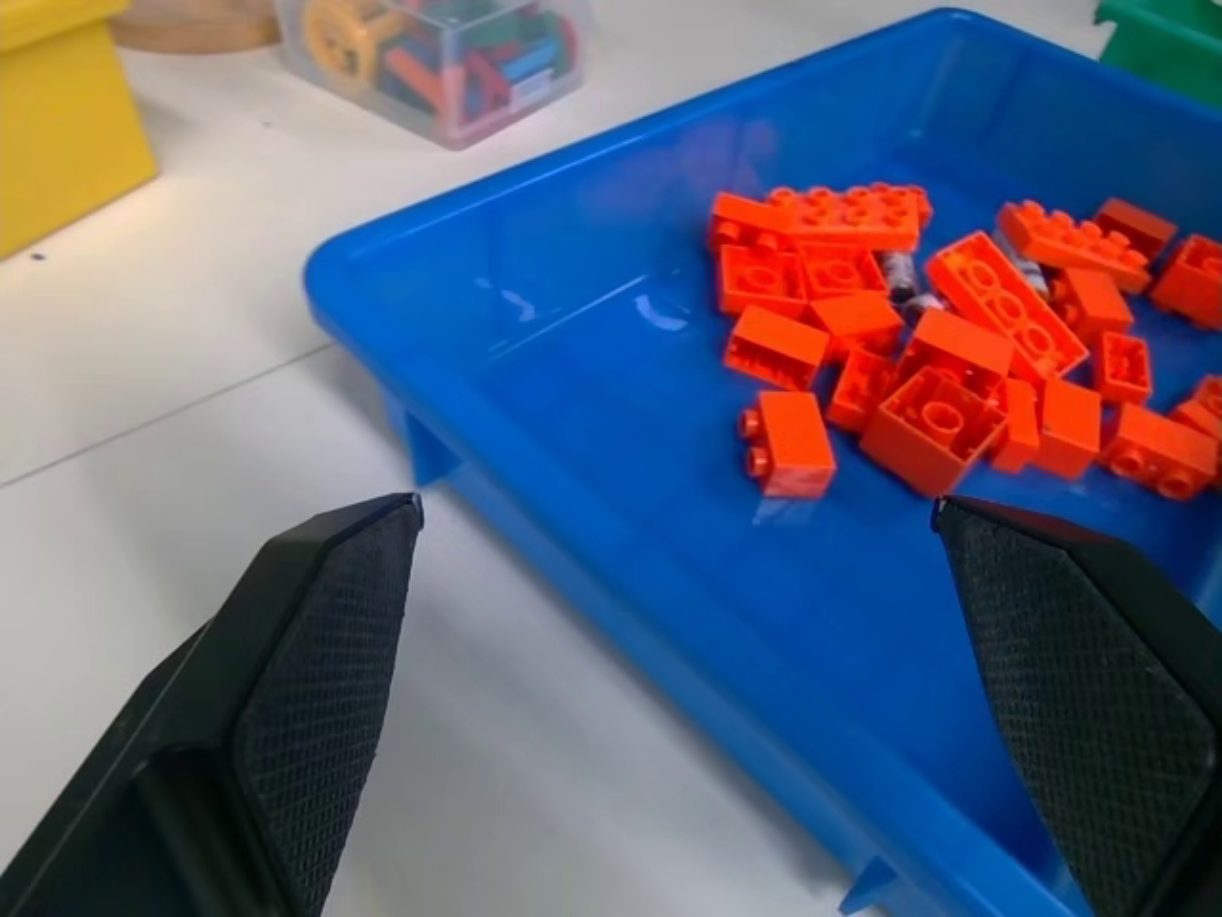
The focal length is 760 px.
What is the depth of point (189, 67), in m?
0.372
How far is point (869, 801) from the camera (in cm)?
11.5
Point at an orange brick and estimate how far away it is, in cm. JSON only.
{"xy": [1072, 409], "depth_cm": 24.3}
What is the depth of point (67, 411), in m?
0.226
